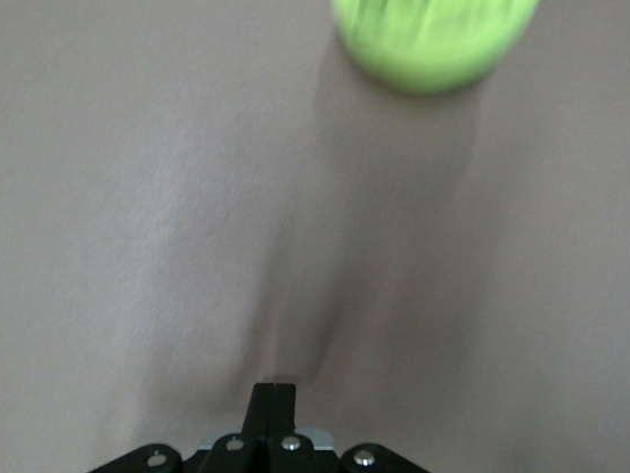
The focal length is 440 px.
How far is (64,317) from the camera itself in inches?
6.05

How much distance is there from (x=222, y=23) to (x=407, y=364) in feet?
0.476

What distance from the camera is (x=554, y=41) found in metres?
0.178

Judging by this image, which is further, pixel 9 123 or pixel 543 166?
pixel 543 166

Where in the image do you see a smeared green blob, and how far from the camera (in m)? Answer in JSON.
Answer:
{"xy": [440, 19], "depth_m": 0.146}

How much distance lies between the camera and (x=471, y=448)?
0.168 m

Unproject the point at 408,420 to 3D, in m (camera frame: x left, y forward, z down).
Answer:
(-0.035, 0.166, 0.069)

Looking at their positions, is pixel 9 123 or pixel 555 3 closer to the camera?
pixel 9 123

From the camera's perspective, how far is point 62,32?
0.157 meters

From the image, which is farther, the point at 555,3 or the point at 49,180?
the point at 555,3

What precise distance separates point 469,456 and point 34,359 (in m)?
0.164

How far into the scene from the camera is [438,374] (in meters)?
0.168

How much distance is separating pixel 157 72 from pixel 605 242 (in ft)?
0.604

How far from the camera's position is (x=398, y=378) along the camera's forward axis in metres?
0.166

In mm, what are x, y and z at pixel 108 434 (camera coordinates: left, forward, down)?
(74, 154, 71)

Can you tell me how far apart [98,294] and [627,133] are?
213 millimetres

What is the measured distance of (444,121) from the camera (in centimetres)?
17.2

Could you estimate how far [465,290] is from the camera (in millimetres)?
170
